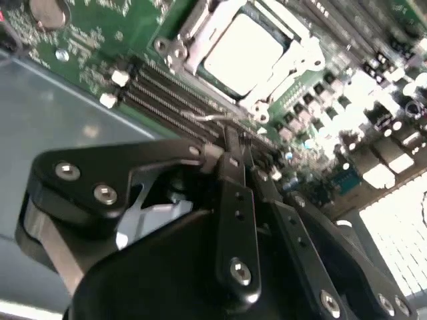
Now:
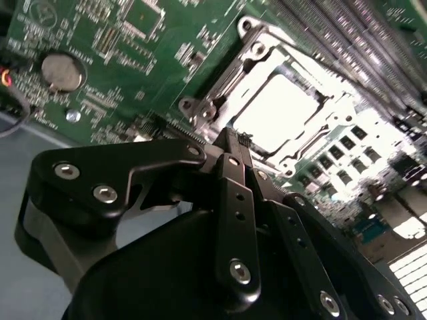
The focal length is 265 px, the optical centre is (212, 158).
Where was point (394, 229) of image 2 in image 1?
[363, 176]
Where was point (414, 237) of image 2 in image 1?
[385, 186]
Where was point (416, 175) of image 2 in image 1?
[388, 124]
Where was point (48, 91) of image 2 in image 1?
[37, 28]
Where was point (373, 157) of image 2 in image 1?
[345, 104]
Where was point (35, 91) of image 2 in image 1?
[27, 29]
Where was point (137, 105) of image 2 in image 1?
[117, 45]
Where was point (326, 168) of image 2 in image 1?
[298, 113]
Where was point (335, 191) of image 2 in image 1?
[309, 138]
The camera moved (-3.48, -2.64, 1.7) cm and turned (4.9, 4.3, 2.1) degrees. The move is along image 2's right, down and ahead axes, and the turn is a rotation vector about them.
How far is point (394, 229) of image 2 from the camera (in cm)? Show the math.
Same point in image 1: (363, 176)
Lens distortion: small
With the camera's turn undone = (363, 176) rotated by (-4.9, -4.3, -2.1) degrees = (340, 193)
Shift in x = 340 - 394 = -54 px
Pixels from centre = 340 - 212 = 128 px
Depth = (focal length * move right - pixels from centre * move ahead) / shift = (265 * (-3.48) - 128 * 1.7) / (-54) = (-922.2 - 217.6) / (-54) = -1139.8 / (-54) = 21.1 cm
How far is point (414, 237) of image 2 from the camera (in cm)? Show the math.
Same point in image 1: (385, 186)
Lens distortion: small
With the camera's turn undone = (385, 186) rotated by (-4.9, -4.3, -2.1) degrees = (361, 202)
Shift in x = 361 - 414 = -53 px
Pixels from centre = 361 - 212 = 149 px
Depth = (focal length * move right - pixels from centre * move ahead) / shift = (265 * (-3.48) - 149 * 1.7) / (-53) = (-922.2 - 253.3) / (-53) = -1175.5 / (-53) = 22.2 cm
